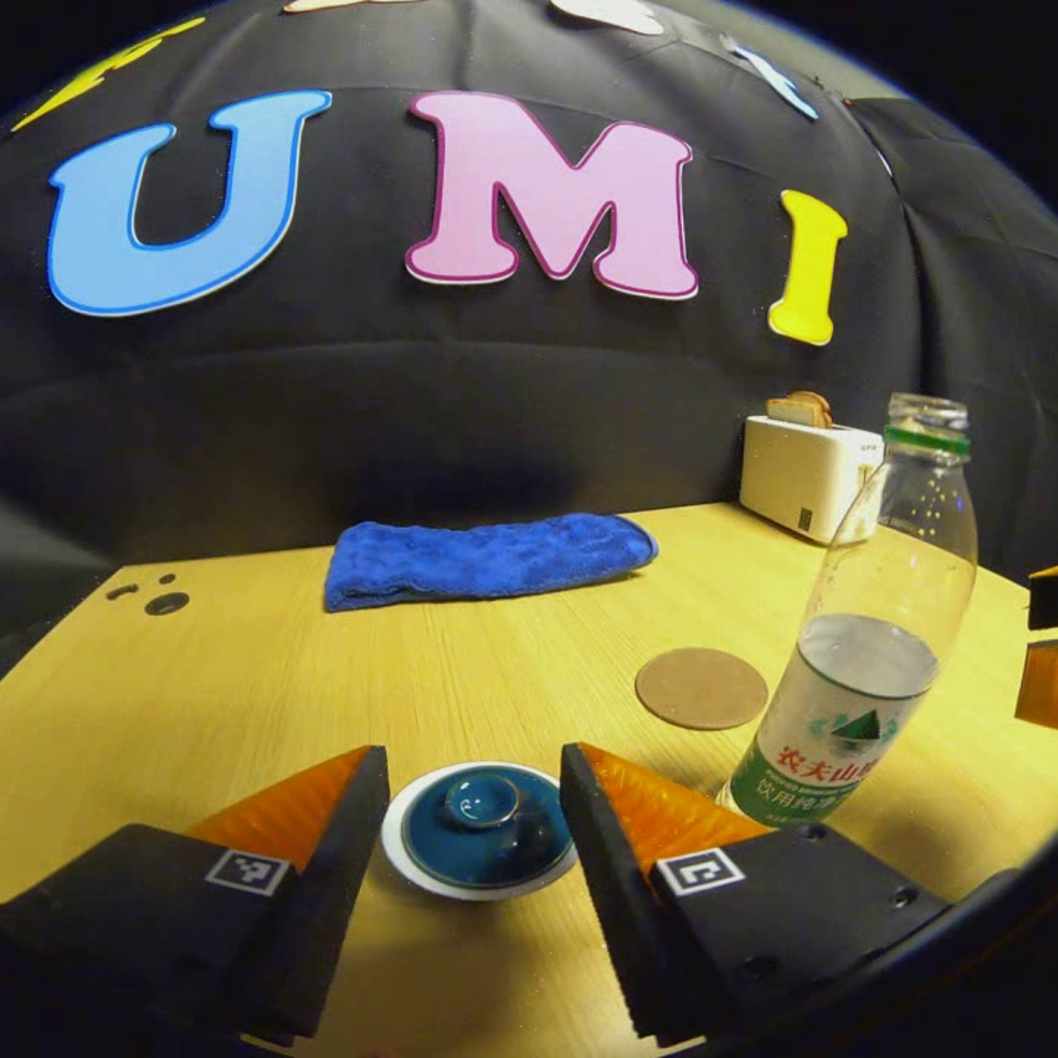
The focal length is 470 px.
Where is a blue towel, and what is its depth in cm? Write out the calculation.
Pixel: (484, 557)
Endpoints: (328, 569), (656, 543)
Size in the image = sqrt((656 - 328)^2 + (569 - 543)^2) = 329 px
Real size: about 34.5 cm
Distance = focal length * real size / size in the image = 470 * 34.5 / 329 = 49.3 cm
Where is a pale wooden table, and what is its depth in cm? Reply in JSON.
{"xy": [285, 691], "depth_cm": 31.3}
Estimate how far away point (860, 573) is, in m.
0.108
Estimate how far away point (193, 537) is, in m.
0.530
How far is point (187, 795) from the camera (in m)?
0.200
